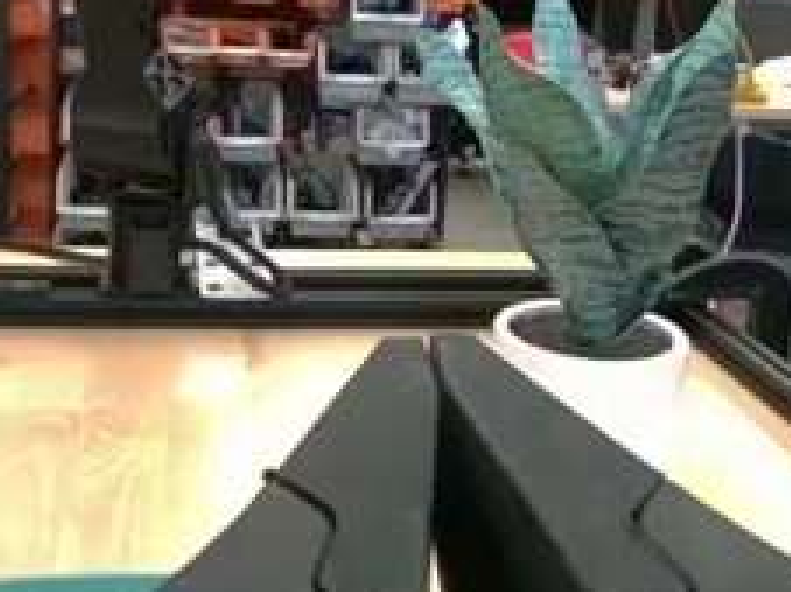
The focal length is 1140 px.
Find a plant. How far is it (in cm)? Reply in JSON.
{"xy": [600, 169], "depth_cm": 49.4}
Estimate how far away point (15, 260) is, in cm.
80.2
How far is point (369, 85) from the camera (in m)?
2.340
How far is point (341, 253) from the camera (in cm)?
87.8
